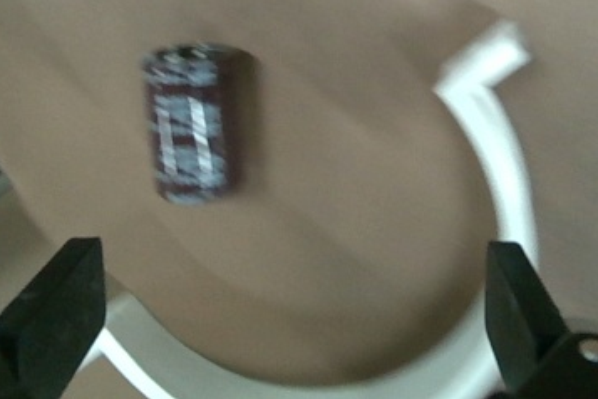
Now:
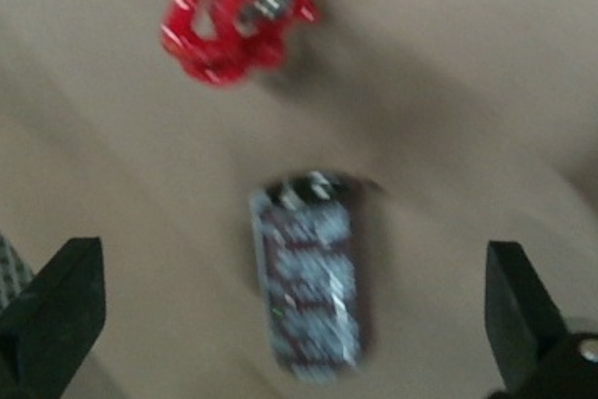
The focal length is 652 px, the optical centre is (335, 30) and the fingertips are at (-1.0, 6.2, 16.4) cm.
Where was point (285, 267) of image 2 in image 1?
[164, 111]
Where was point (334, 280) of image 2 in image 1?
[206, 127]
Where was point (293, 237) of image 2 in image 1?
[171, 86]
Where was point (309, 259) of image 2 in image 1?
[186, 109]
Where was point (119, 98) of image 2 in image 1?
out of view
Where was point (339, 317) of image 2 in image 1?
[208, 155]
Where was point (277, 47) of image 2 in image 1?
out of view
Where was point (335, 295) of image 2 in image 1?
[206, 139]
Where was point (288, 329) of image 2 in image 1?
[166, 163]
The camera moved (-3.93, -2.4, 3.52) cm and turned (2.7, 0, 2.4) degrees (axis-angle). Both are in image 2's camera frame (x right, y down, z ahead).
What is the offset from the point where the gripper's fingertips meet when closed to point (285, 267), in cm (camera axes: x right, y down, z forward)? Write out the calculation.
Match in image 1: (164, 111)
Lens distortion: small
Without the rotation = (164, 111) rotated by (-2.7, 0, -2.4) degrees = (167, 150)
Disparity in x = 167 - 285 = -118 px
Pixels from centre = 167 - 335 = -168 px
Depth = (focal length · move right - pixels from centre · move ahead) / disparity = (652 · (-3.93) - (-168) · 3.52) / (-118) = (-2562.36 - (-591.36)) / (-118) = -1971 / (-118) = 16.7 cm
Right of the camera = (x - centre x) · depth / focal length = (285 - 335) · 16.7 / 652 = -1.3 cm
Down from the camera = (y - centre y) · depth / focal length = (267 - 30) · 16.7 / 652 = 6.1 cm
From the fingertips = (right, down, depth) - fingertips = (-1.3, 6.1, 16.7) - (-1.0, 6.2, 16.4) = (-0.3, -0.1, 0.3) cm
Between the fingers? yes
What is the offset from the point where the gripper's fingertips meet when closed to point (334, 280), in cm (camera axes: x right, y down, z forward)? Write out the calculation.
Match in image 1: (206, 127)
Lens distortion: small
Without the rotation = (206, 127) rotated by (-2.7, 0, -2.4) degrees = (210, 164)
Disparity in x = 210 - 334 = -124 px
Pixels from centre = 210 - 335 = -125 px
Depth = (focal length · move right - pixels from centre · move ahead) / disparity = (652 · (-3.93) - (-125) · 3.52) / (-124) = (-2562.36 - (-440)) / (-124) = -2122.36 / (-124) = 17.1 cm
Right of the camera = (x - centre x) · depth / focal length = (334 - 335) · 17.1 / 652 = 0.0 cm
Down from the camera = (y - centre y) · depth / focal length = (280 - 30) · 17.1 / 652 = 6.6 cm
From the fingertips = (right, down, depth) - fingertips = (0.0, 6.6, 17.1) - (-1.0, 6.2, 16.4) = (1.0, 0.4, 0.7) cm
Between the fingers? maybe
